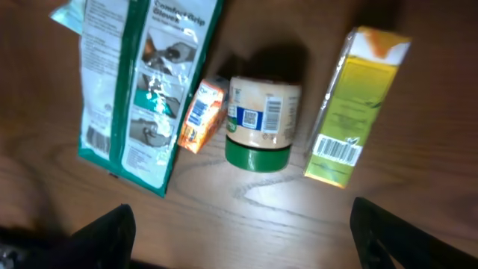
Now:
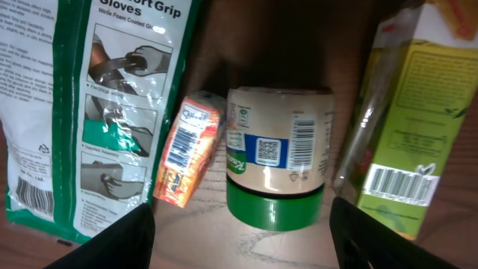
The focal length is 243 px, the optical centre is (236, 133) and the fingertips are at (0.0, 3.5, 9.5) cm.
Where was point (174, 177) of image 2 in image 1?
[191, 132]
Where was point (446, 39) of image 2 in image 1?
[369, 56]
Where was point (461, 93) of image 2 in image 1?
[376, 92]
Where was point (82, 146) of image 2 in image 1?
[133, 107]
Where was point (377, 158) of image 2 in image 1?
[323, 131]
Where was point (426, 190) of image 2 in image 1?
[353, 154]
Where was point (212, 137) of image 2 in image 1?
[218, 107]
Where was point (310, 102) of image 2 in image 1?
[279, 89]
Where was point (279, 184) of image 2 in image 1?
[256, 140]
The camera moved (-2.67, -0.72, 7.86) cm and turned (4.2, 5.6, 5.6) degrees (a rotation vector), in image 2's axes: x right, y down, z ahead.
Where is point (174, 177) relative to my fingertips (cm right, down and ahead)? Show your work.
Match in image 1: (191, 132)
Lens distortion: small
Corrected for the turn = (191, 132) rotated by (-4.2, -5.6, -5.6) degrees = (167, 156)
Disparity in y = 156 - 177 = -21 px
Pixels from centre = 156 - 133 = 23 px
Depth = (focal length · move down - pixels from centre · move ahead) / disparity = (243 · (-0.72) - 23 · 7.86) / (-21) = (-174.96 - 180.78) / (-21) = -355.74 / (-21) = 16.9 cm
Right of the camera = (x - centre x) · depth / focal length = (174 - 236) · 16.9 / 243 = -4.3 cm
Down from the camera = (y - centre y) · depth / focal length = (177 - 133) · 16.9 / 243 = 3.1 cm
From the fingertips = (right, down, depth) - fingertips = (-4.3, 3.1, 16.9) - (0.0, 3.5, 9.5) = (-4.3, -0.4, 7.4) cm
Between the fingers? no
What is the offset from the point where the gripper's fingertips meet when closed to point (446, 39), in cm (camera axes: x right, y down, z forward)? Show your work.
Match in image 1: (369, 56)
Lens distortion: small
Corrected for the turn = (369, 56) rotated by (-4.2, -5.6, -5.6) degrees = (331, 68)
Disparity in x = 331 - 446 = -115 px
Pixels from centre = 331 - 236 = 95 px
Depth = (focal length · move right - pixels from centre · move ahead) / disparity = (243 · (-2.67) - 95 · 7.86) / (-115) = (-648.81 - 746.7) / (-115) = -1395.51 / (-115) = 12.1 cm
Right of the camera = (x - centre x) · depth / focal length = (446 - 236) · 12.1 / 243 = 10.5 cm
Down from the camera = (y - centre y) · depth / focal length = (39 - 133) · 12.1 / 243 = -4.7 cm
From the fingertips = (right, down, depth) - fingertips = (10.5, -4.7, 12.1) - (0.0, 3.5, 9.5) = (10.5, -8.2, 2.6) cm
Between the fingers? no
